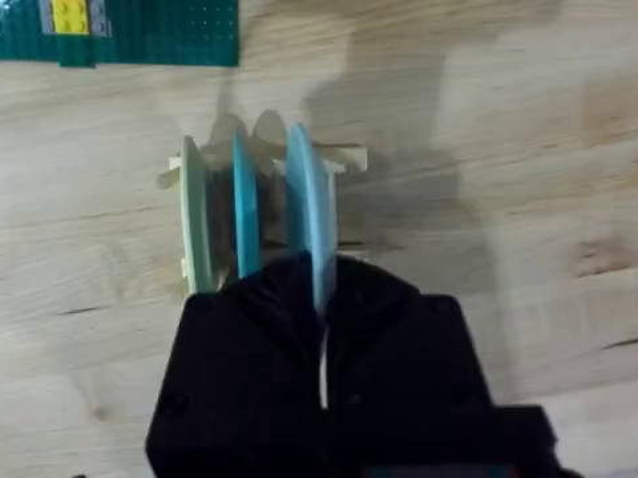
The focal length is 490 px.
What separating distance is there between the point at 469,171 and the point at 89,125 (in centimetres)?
25.3

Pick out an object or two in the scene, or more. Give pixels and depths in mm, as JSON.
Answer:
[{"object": "green brick baseplate", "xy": [166, 35], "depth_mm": 301}, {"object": "dish rack", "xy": [344, 162], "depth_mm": 314}]

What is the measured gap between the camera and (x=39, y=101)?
31.2 cm

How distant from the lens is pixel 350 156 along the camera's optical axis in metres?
0.314

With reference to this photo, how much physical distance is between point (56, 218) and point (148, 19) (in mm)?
147

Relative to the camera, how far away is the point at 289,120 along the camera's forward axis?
12.47 inches

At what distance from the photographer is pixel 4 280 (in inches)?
13.52

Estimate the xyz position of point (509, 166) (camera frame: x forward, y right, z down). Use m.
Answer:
(0.326, 0.128, -0.049)

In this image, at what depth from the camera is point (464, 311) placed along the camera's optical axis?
13.87 inches

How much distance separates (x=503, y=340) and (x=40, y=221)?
339 millimetres

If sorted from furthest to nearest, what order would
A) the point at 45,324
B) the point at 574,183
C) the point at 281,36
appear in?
1. the point at 45,324
2. the point at 574,183
3. the point at 281,36

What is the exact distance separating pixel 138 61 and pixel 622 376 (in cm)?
40.9

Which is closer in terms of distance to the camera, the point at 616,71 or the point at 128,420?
the point at 616,71

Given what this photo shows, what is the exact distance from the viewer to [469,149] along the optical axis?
1.060 feet

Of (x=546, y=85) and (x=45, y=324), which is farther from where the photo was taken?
(x=45, y=324)

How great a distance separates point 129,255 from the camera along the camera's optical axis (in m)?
0.340

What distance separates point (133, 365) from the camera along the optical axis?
362mm

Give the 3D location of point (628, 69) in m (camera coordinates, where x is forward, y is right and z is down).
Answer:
(0.311, 0.199, -0.109)
